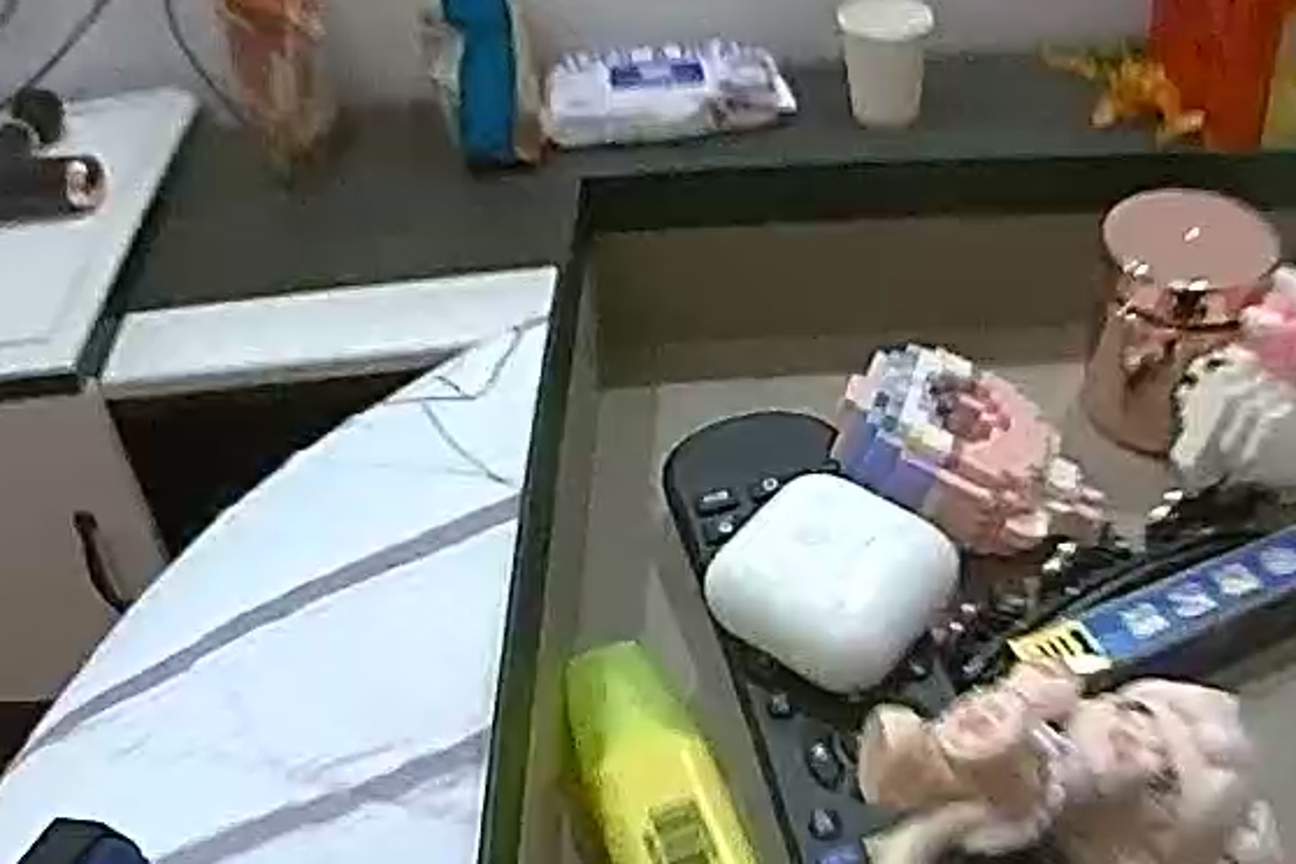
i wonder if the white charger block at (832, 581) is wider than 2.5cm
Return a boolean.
True

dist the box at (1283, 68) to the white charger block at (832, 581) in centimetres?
Around 86.6cm

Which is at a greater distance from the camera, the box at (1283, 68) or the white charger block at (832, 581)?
The box

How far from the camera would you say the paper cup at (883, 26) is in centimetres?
Around 108.4cm

